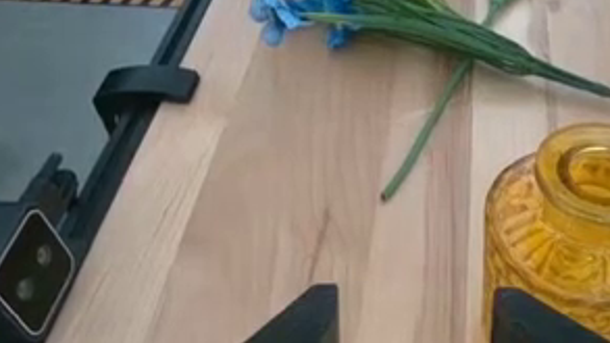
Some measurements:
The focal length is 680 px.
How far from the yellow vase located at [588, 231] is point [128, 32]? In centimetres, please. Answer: Roughly 184.2 cm in a straight line.
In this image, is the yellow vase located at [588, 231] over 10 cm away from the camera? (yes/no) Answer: yes
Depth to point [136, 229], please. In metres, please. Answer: Looks like 0.345 m.
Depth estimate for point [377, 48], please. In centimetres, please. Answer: Looks like 43.0 cm.
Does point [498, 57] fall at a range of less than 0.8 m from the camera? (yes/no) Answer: yes
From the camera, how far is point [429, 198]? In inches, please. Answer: About 13.4 in from the camera.
